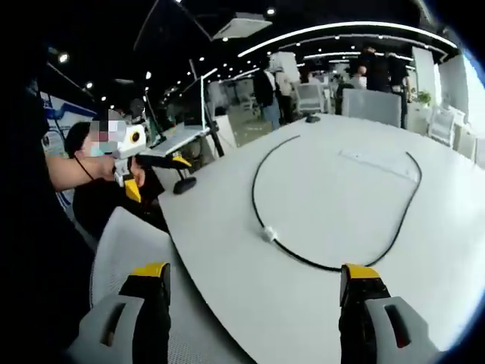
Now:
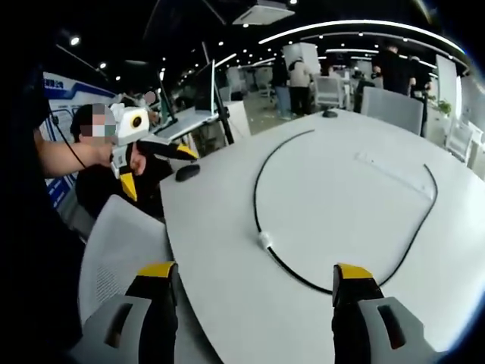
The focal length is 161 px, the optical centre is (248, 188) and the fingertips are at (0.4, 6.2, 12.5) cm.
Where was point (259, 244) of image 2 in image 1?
[264, 238]
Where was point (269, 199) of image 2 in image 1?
[267, 199]
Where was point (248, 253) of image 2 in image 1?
[254, 247]
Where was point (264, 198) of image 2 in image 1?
[262, 198]
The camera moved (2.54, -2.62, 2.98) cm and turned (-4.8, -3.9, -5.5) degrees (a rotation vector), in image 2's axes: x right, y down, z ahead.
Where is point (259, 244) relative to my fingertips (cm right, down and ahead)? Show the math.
In image 1: (264, 238)
Lens distortion: too large to triangulate
Depth: about 28.5 cm
Right of the camera: about 1.9 cm
Down from the camera: about 10.5 cm
From the fingertips = (right, down, depth) - fingertips = (1.9, 10.5, 28.5) - (0.4, 6.2, 12.5) = (1.5, 4.3, 16.0) cm
Between the fingers? no
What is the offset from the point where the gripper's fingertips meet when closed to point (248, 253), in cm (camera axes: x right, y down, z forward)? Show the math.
In image 1: (254, 247)
Lens distortion: small
With the camera's turn undone = (254, 247) rotated by (4.8, 3.9, 5.5) degrees = (260, 233)
Disparity in y = 233 - 253 = -20 px
Pixels from centre = 233 - 188 = 45 px
Depth = (focal length * move down - pixels from centre * move ahead) / disparity = (161 * (-2.62) - 45 * 2.98) / (-20) = (-421.82 - 134.1) / (-20) = -555.92 / (-20) = 27.8 cm
Right of the camera: about -0.1 cm
Down from the camera: about 11.9 cm
From the fingertips = (right, down, depth) - fingertips = (-0.1, 11.9, 27.8) - (0.4, 6.2, 12.5) = (-0.5, 5.7, 15.3) cm
Between the fingers? no
